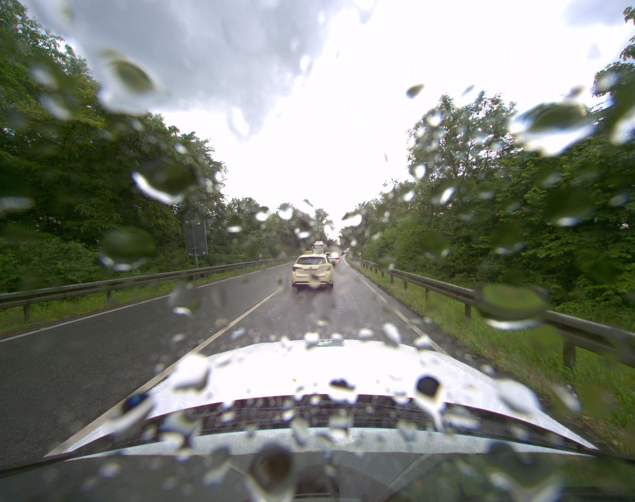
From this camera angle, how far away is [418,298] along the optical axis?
22.6 feet

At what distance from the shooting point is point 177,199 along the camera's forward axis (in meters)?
17.2

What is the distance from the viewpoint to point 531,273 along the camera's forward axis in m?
6.78

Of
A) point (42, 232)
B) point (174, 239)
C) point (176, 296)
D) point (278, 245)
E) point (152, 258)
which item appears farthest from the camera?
point (278, 245)

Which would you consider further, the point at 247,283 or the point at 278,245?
the point at 278,245

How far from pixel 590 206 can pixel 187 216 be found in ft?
67.2

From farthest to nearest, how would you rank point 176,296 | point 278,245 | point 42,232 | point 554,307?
1. point 278,245
2. point 42,232
3. point 176,296
4. point 554,307

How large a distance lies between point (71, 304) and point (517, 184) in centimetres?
1551

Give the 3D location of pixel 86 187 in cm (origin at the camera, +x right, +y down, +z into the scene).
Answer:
(-1067, -280, 1079)

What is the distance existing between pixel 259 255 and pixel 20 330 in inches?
898

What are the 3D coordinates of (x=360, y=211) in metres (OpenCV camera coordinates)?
(8.24, -8.13, 51.14)

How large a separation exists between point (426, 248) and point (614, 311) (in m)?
10.0

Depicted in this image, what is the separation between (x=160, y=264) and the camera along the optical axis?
13172 millimetres

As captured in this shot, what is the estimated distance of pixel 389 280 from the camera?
432 inches

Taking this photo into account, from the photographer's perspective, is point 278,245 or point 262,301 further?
point 278,245

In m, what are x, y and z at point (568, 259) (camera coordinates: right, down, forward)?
(6.31, 0.24, 6.07)

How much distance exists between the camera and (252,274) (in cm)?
1693

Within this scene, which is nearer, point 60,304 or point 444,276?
point 60,304

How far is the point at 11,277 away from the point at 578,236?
15.6 m

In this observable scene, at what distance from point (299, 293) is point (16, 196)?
1326 cm

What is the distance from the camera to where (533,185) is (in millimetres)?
7116

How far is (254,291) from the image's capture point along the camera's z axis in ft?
30.8

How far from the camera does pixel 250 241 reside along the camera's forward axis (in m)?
29.4
